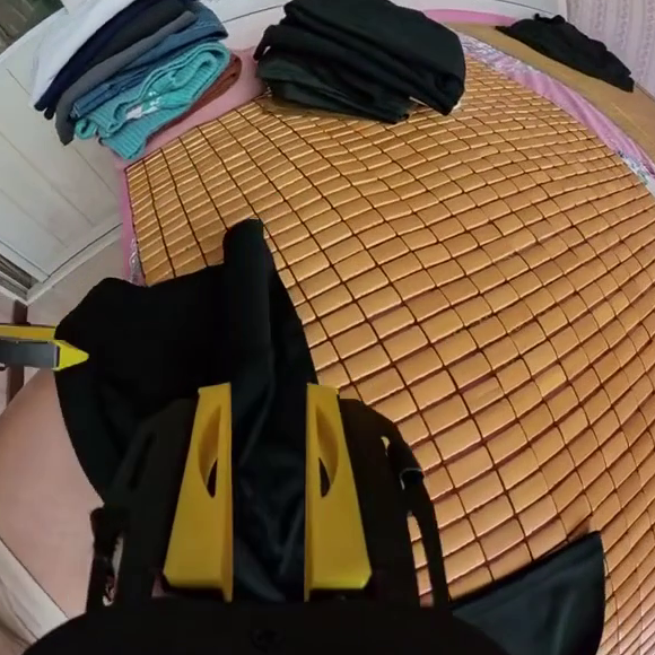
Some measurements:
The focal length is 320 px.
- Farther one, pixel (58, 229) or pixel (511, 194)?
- Pixel (58, 229)
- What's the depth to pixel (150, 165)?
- Approximately 20.9 in
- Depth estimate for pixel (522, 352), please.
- Approximately 12.1 in
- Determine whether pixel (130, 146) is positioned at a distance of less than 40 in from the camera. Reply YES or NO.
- YES
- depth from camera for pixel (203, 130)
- Approximately 21.9 in
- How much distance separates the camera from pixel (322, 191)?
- Approximately 16.6 in
